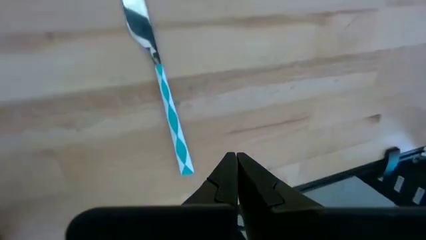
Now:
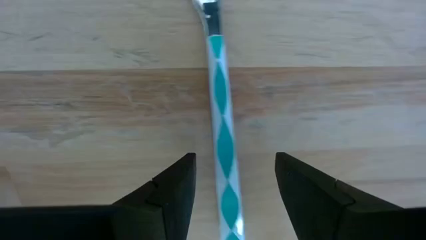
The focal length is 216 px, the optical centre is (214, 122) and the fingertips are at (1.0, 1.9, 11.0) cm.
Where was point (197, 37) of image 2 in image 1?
[149, 66]
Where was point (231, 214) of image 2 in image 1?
[182, 154]
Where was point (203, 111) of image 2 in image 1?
[158, 102]
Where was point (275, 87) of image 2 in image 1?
[193, 84]
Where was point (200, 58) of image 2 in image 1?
[152, 75]
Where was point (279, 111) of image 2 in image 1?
[198, 96]
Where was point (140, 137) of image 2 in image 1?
[126, 120]
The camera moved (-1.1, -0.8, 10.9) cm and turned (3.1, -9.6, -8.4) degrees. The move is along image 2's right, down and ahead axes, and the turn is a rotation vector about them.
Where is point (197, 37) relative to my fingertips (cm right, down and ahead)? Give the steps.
In image 1: (149, 66)
Lens distortion: small
Corrected for the turn = (149, 66) rotated by (-3.1, 9.6, 8.4) degrees = (195, 74)
Disparity in y = 74 − 37 = 37 px
Pixels from centre = 74 − 122 = -48 px
Depth = (focal length × move down − pixels from centre × move ahead) / disparity = (216 × (-0.8) − (-48) × 10.9) / 37 = (-172.8 − (-523.2)) / 37 = 350.4 / 37 = 9.5 cm
Right of the camera = (x − centre x) × depth / focal length = (197 − 214) × 9.5 / 216 = -0.7 cm
Down from the camera = (y − centre y) × depth / focal length = (37 − 122) × 9.5 / 216 = -3.7 cm
Offset = (right, down, depth) − fingertips = (-0.7, -3.7, 9.5) − (1.0, 1.9, 11.0) = (-1.7, -5.6, -1.5) cm
Would the fingertips close on that exact spot? no
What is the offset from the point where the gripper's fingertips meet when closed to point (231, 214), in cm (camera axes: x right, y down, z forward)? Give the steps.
In image 1: (182, 154)
Lens distortion: small
Corrected for the turn = (182, 154) rotated by (-3.1, 9.6, 8.4) degrees = (213, 163)
Disparity in y = 163 − 214 = -51 px
Pixels from centre = 163 − 122 = 41 px
Depth = (focal length × move down − pixels from centre × move ahead) / disparity = (216 × (-0.8) − 41 × 10.9) / (-51) = (-172.8 − 446.9) / (-51) = -619.7 / (-51) = 12.2 cm
Right of the camera = (x − centre x) × depth / focal length = (231 − 214) × 12.2 / 216 = 1.0 cm
Down from the camera = (y − centre y) × depth / focal length = (214 − 122) × 12.2 / 216 = 5.2 cm
Offset = (right, down, depth) − fingertips = (1.0, 5.2, 12.2) − (1.0, 1.9, 11.0) = (0.0, 3.3, 1.2) cm
Would the fingertips close on that exact spot? no
